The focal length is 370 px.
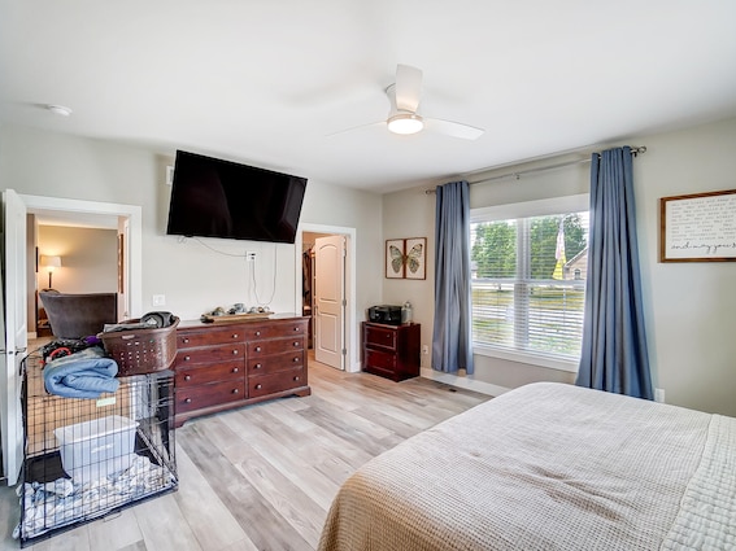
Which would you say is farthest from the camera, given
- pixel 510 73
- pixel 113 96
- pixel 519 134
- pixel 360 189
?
pixel 360 189

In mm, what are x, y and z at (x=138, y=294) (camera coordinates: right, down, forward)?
(-2123, 180, 3553)

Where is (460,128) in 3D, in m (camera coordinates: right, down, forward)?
(0.58, -0.92, 2.30)

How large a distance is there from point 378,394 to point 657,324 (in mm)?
2790

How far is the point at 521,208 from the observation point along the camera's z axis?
386 centimetres

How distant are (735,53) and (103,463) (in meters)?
4.34

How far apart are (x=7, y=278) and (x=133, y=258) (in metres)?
1.07

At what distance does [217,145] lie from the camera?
352cm

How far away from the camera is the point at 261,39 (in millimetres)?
1873

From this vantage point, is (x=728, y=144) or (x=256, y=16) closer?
(x=256, y=16)

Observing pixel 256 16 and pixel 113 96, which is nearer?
pixel 256 16

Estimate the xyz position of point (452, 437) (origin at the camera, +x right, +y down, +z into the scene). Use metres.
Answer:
(0.36, 0.69, 1.56)

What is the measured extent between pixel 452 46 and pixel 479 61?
230 millimetres

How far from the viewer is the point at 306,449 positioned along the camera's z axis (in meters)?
2.95

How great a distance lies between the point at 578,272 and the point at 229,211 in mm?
3521

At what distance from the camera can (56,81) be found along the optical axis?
2359 millimetres

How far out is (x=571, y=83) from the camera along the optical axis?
221 cm

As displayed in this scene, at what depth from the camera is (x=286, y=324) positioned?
13.3ft

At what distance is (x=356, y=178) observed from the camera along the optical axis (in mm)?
4615

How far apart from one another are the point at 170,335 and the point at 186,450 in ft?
4.01

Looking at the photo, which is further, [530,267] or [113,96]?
[530,267]

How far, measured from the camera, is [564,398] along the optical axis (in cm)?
206

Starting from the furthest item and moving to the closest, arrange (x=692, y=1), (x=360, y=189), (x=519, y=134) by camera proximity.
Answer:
(x=360, y=189)
(x=519, y=134)
(x=692, y=1)
